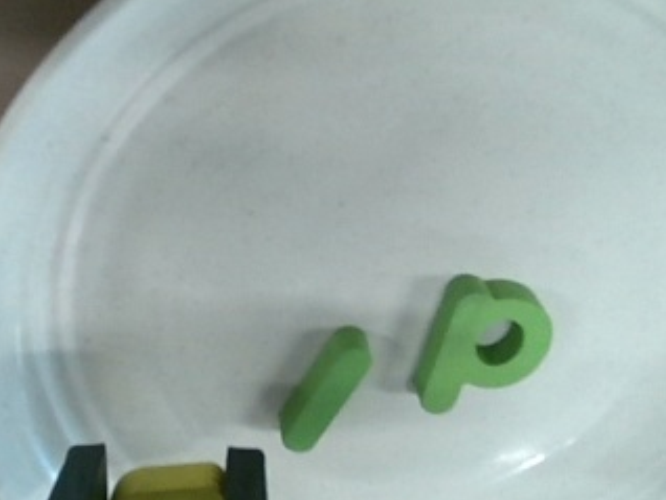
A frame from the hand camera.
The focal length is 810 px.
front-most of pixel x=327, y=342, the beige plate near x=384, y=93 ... The beige plate near x=384, y=93.
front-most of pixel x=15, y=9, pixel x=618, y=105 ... Pixel x=15, y=9.
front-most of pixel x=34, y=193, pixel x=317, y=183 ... Pixel x=34, y=193.
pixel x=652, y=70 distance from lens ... 16.8 centimeters.
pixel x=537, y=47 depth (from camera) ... 16.3 centimeters.
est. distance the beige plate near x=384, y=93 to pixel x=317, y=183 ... 2.3 centimeters.
